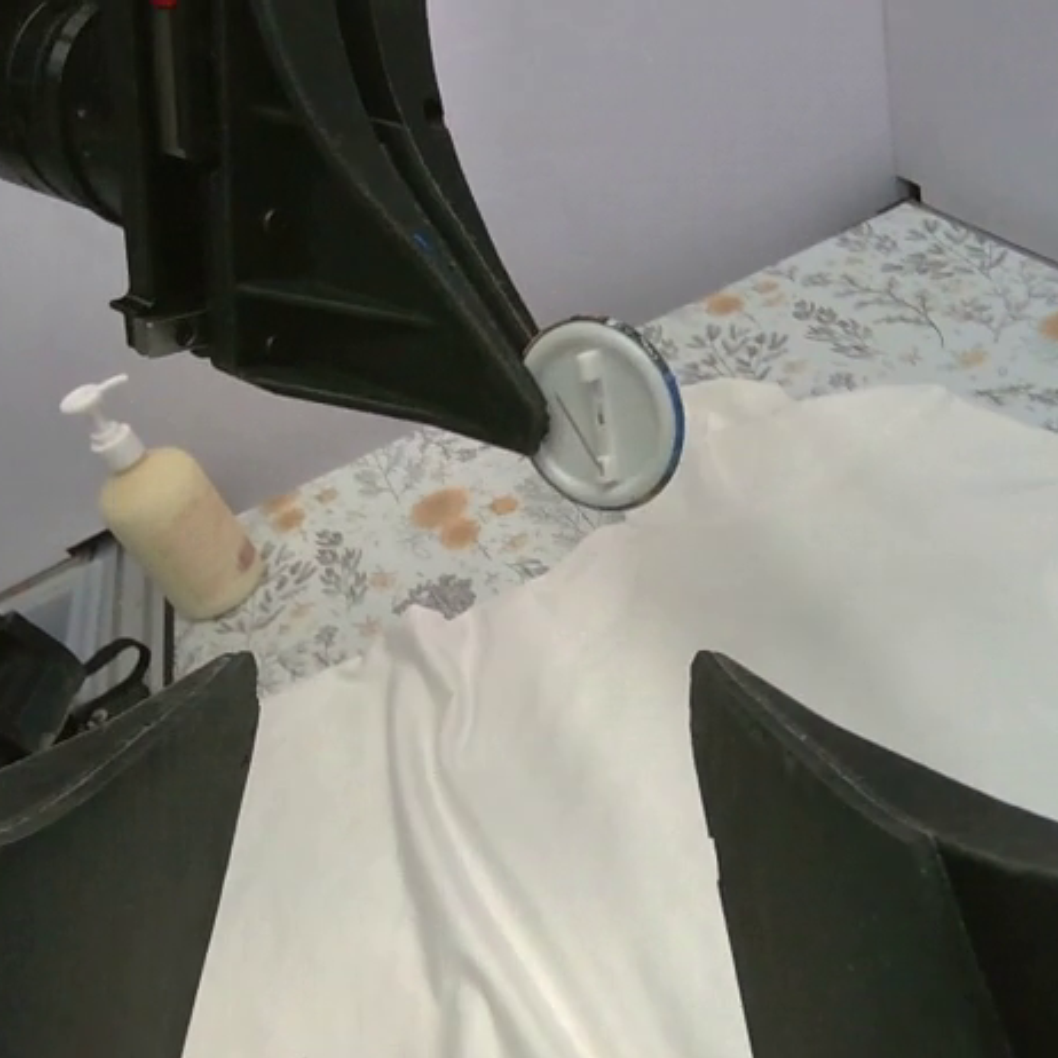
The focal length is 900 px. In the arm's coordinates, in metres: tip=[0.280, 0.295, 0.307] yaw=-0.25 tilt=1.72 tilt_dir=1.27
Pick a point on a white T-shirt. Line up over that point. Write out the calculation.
White T-shirt: at (470, 910)
Spot straight below the gripper: below the picture
Error right in the picture ≈ -0.102 m
Error up in the picture ≈ 0.118 m
Picture right, in the arm's axes = (cos(yaw), sin(yaw)) = (cos(-0.25), sin(-0.25)) = (0.969, -0.247)
Picture up, in the arm's axes = (-sin(yaw), cos(yaw)) = (0.247, 0.969)
Move = error right × picture right + error up × picture up = -0.102 × (0.969, -0.247) + 0.118 × (0.247, 0.969) = (-0.070, 0.140) m
Goal = tip + move = (0.280, 0.295) + (-0.070, 0.140) = (0.210, 0.435) m
Length of the move = √((-0.070)² + 0.140²) = 0.157 m
Lined up to begin with (within 0.02 m)? 0.157 ≥ 0.02, so no
